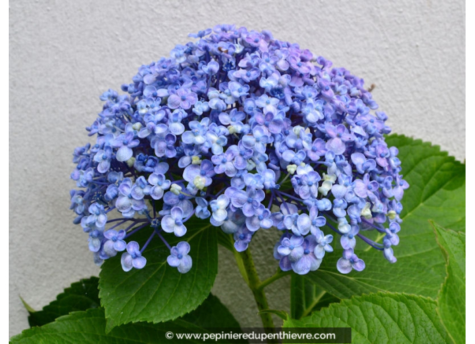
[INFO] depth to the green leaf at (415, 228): 0.38 m
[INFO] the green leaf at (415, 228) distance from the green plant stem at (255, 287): 0.10 m
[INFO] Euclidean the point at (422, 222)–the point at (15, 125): 0.25 m
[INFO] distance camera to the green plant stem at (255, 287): 0.35 m
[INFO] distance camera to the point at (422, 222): 0.39 m
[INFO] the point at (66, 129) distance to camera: 0.41 m
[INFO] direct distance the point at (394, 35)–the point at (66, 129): 0.22 m
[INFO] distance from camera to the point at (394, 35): 0.44 m
